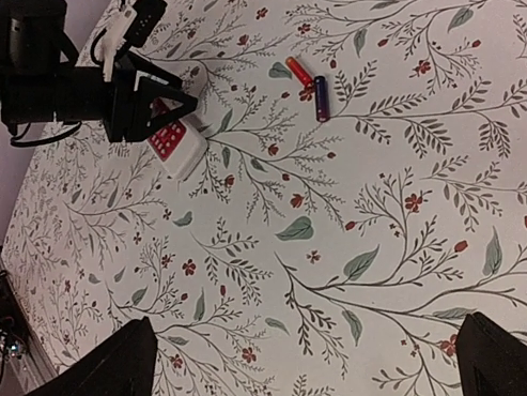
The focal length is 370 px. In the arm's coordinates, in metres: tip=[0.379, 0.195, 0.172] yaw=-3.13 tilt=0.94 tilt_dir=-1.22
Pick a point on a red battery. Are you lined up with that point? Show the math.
Red battery: at (291, 62)
Where the gripper would land, going straight down: (403, 320)
Gap right in the picture ≈ -0.076 m
Gap up in the picture ≈ 0.235 m
Picture right, in the arm's axes = (cos(yaw), sin(yaw)) = (cos(-3.13), sin(-3.13)) = (-1.000, -0.012)
Picture up, in the arm's axes = (-sin(yaw), cos(yaw)) = (0.012, -1.000)
Move = gap right × picture right + gap up × picture up = -0.076 × (-1.000, -0.012) + 0.235 × (0.012, -1.000) = (0.079, -0.234) m
Goal = tip + move = (0.379, 0.195) + (0.079, -0.234) = (0.458, -0.039) m
Length of the move = √(0.079² + (-0.234)²) = 0.247 m
Lined up (within 0.02 m)? 0.247 ≥ 0.02, so no
